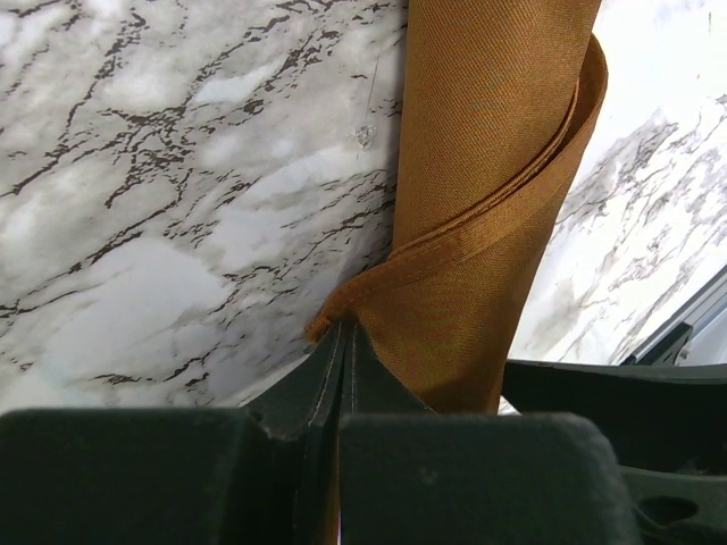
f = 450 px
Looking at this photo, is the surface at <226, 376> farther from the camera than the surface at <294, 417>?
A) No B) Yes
B)
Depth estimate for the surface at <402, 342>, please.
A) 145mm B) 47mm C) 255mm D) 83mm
A)
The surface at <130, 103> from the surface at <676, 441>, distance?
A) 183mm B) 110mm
A)
